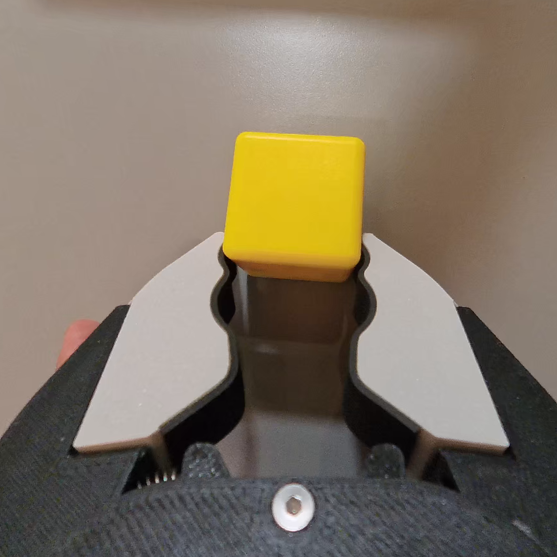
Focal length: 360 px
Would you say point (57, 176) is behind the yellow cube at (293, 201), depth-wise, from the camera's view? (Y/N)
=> Y
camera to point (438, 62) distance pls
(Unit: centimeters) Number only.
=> 15.2
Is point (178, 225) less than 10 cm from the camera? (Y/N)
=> N
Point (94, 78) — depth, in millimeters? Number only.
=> 169
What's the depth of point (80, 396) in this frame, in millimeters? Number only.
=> 73
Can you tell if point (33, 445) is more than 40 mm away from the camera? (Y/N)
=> Y
